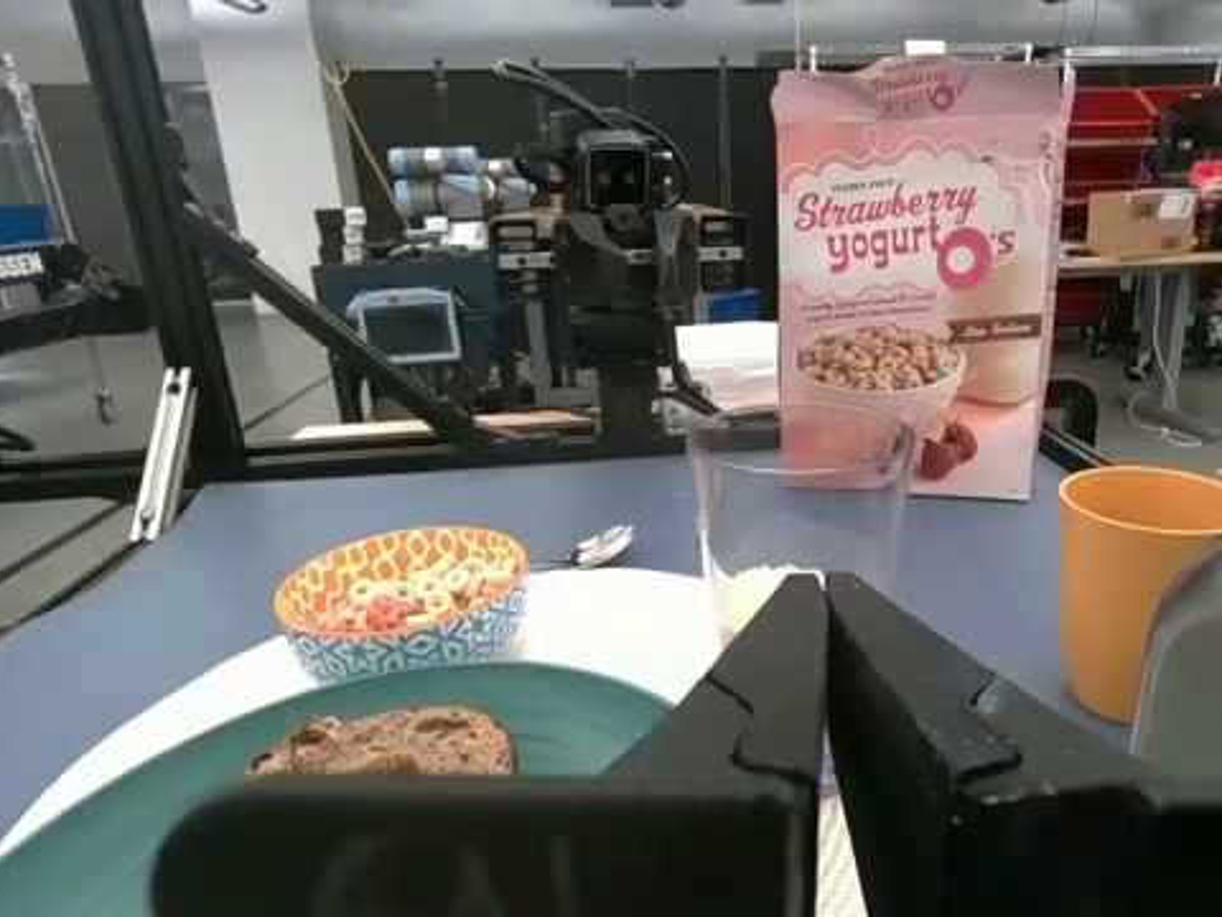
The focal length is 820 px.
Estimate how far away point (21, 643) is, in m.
0.465
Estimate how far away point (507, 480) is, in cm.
69.1
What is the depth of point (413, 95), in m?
4.470
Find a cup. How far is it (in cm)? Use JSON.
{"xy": [1108, 543], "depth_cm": 34.2}
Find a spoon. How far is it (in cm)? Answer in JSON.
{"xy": [607, 546], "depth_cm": 55.2}
